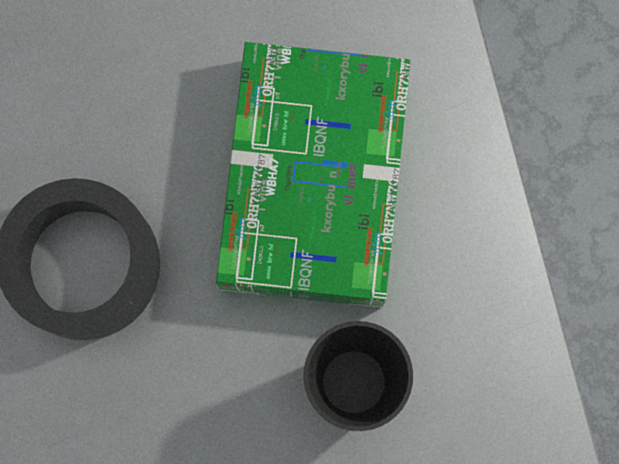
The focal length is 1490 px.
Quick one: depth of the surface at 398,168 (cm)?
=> 100.8
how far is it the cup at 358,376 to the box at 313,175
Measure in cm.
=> 14.5
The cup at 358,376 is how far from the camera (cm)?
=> 103.4
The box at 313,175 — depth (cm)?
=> 100.7
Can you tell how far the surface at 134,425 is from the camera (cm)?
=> 103.4
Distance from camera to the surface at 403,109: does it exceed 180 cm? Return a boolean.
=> False
